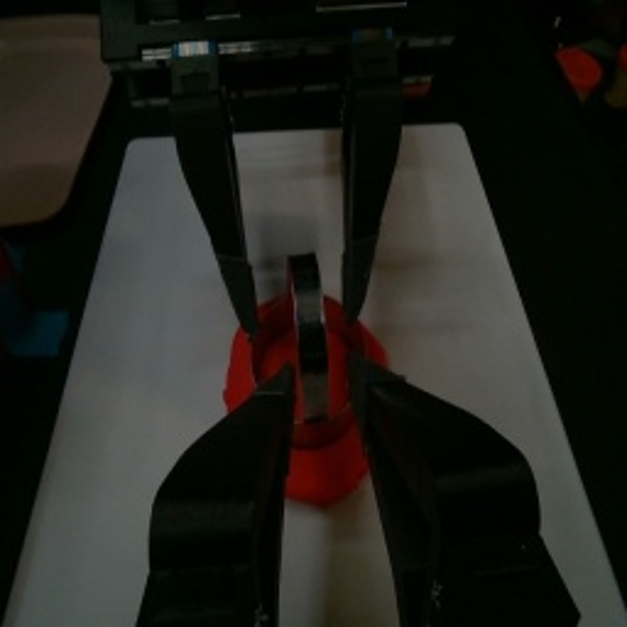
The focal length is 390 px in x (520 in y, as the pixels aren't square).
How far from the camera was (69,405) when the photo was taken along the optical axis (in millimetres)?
223

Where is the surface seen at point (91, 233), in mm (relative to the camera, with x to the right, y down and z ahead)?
(-163, -45, 278)

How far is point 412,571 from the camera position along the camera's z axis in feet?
0.33

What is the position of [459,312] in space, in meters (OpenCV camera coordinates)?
(0.090, -0.002, 0.238)

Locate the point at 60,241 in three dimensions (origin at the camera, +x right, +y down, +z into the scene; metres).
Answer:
(-0.185, -0.041, 0.276)

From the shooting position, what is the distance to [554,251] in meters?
0.26

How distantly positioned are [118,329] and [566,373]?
0.897ft

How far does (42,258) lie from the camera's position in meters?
0.27

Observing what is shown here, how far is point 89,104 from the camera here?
0.35 metres

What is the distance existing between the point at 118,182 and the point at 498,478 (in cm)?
31.1

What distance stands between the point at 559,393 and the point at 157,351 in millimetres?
238

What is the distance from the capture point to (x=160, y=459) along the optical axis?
20.8 cm

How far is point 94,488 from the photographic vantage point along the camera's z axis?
0.20 m

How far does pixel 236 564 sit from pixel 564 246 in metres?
0.27

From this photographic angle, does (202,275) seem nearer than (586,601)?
No

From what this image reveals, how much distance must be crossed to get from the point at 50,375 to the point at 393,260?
8.73 inches

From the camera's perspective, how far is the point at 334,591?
17.6 cm

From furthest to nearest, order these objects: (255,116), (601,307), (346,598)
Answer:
(255,116) → (601,307) → (346,598)

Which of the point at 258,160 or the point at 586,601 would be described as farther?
the point at 258,160

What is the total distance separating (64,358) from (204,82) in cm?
16.2

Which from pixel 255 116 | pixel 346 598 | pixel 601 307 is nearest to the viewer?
pixel 346 598

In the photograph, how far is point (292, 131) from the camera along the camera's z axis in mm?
321

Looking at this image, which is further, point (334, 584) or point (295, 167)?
point (295, 167)
